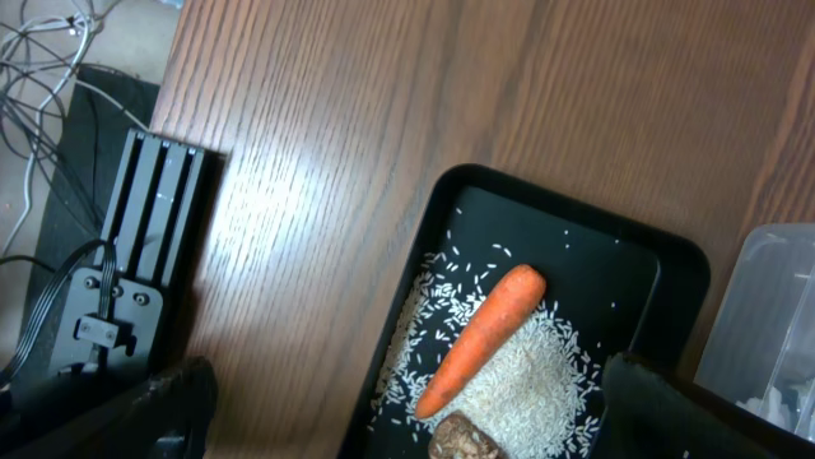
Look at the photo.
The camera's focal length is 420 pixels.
What's the span of the carrot along its longest direction (cm)? Format: JSON
=> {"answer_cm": 13}
